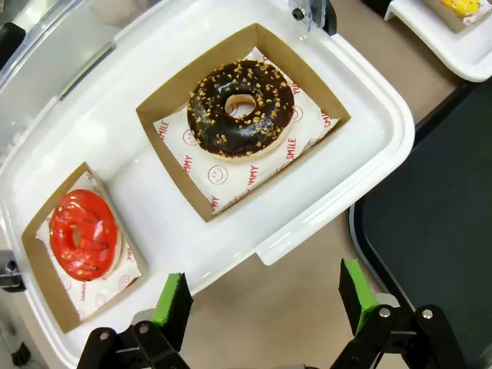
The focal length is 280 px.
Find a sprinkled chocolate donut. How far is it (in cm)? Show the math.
Pixel: (243, 81)
Opposite edges: (189, 127), (292, 94)
Apparent size = sqrt((292 - 189)^2 + (127 - 94)^2) = 108 px
True size: about 8.9 cm
Depth = focal length * true size / apparent size = 280 * 8.9 / 108 = 23.1 cm
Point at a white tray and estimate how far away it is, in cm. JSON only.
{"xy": [93, 127], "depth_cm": 28.0}
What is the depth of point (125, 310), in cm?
25.2
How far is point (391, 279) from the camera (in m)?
0.218
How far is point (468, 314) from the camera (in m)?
0.200
